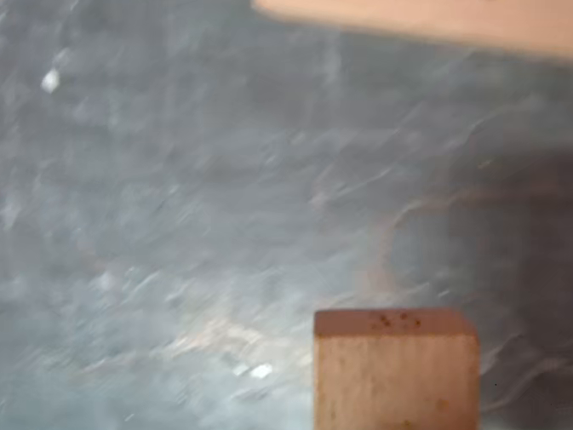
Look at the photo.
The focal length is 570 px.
What is the distance between the camera and pixel [186, 20] in inches?
About 6.1 in.
Please identify which of pixel [469, 416] and pixel [203, 46] is nearest the camera.
Pixel [469, 416].
Please tell me the depth of pixel [466, 179] as seen from the camera. (in inches)
About 5.1 in.
How far off is pixel [131, 171] from whoever took this picture in inches?
About 6.6 in.
Determine the distance from pixel [252, 409] to pixel [381, 230]. (in inches)
About 2.3 in.
How far off is pixel [381, 230] from whoever took this picture in inches?
About 5.5 in.
